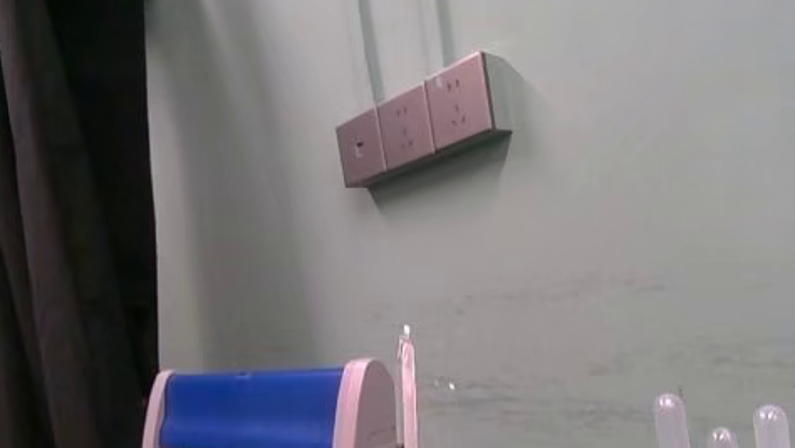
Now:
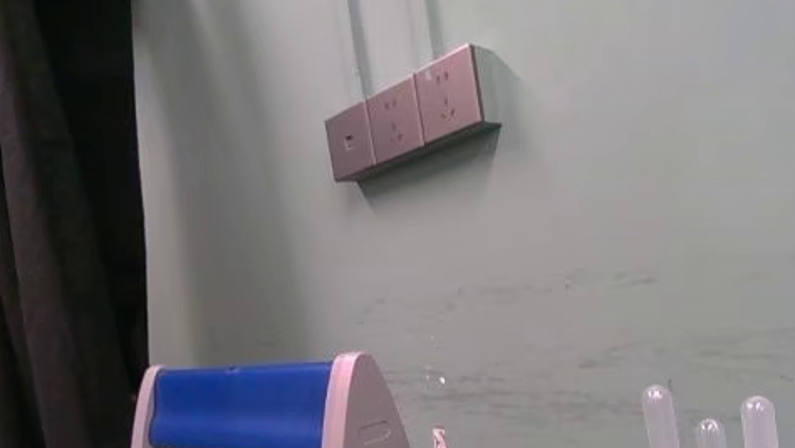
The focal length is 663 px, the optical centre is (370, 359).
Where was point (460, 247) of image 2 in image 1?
[470, 253]
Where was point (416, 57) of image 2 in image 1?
[427, 65]
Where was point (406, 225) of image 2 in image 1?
[417, 231]
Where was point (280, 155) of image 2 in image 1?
[291, 160]
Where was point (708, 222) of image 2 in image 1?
[720, 229]
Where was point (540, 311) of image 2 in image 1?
[551, 317]
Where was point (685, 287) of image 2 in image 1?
[696, 294]
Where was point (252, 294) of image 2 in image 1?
[262, 299]
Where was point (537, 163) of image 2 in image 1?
[548, 170]
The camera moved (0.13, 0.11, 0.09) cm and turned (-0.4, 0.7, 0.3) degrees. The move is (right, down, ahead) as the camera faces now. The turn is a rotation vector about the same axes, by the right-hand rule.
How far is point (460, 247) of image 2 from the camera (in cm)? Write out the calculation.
Match in image 1: (470, 253)
Lens distortion: small
With the camera's turn undone = (470, 253) rotated by (0.4, -0.7, -0.3) degrees = (461, 248)
Parallax in x = 461 - 460 = 1 px, too small to triangulate
Estimated depth ≈ 82.1 cm
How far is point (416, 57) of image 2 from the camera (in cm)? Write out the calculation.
Match in image 1: (427, 65)
Lens distortion: small
With the camera's turn undone = (427, 65) rotated by (0.4, -0.7, -0.3) degrees = (417, 59)
Parallax in y = 59 - 57 = 2 px, too small to triangulate
Estimated depth ≈ 81.7 cm
